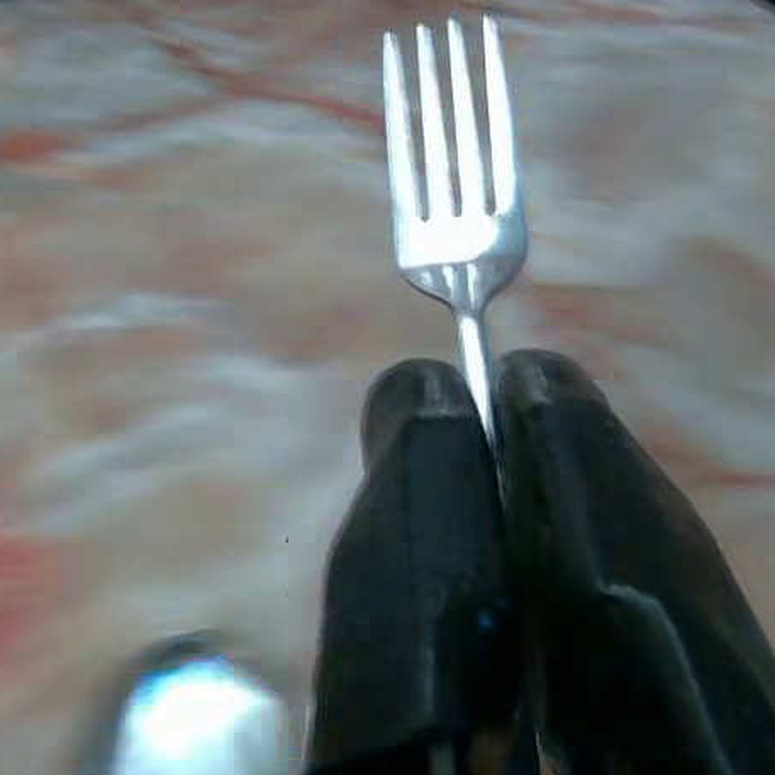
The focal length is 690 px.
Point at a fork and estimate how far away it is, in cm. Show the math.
Location: (462, 253)
Endpoints: (396, 242), (526, 232)
Size in pixels = √((526 − 396)² + (242 − 232)²) = 130 px
Real size ≈ 2.2 cm
Distance = focal length × real size / size in pixels = 690 × 2.2 / 130 = 11.7 cm
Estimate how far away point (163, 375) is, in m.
0.211
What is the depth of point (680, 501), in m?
0.068
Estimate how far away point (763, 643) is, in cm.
6.2
